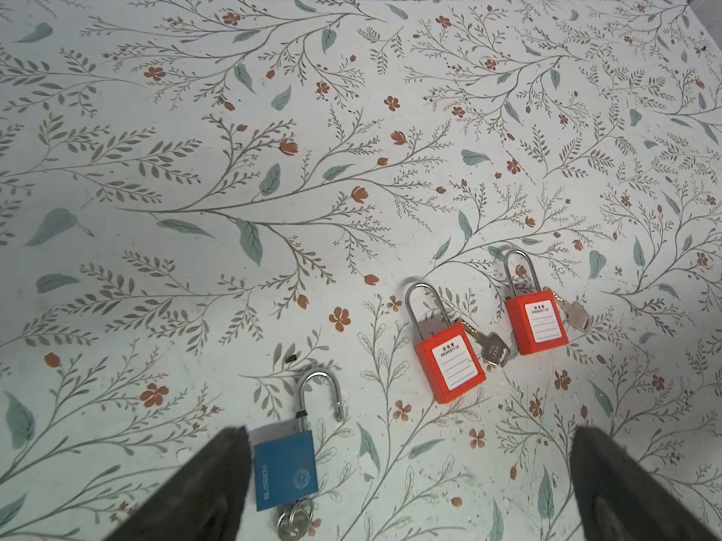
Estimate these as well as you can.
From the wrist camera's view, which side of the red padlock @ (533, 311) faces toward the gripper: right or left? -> left
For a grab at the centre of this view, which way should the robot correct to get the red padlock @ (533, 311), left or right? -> right
